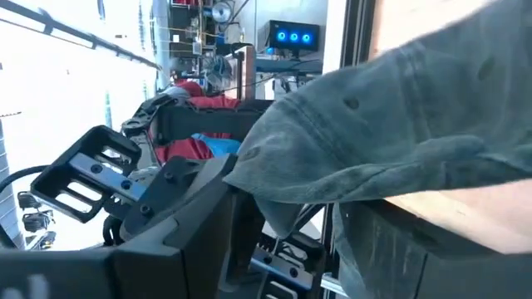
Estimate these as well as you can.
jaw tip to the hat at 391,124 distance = 47 mm
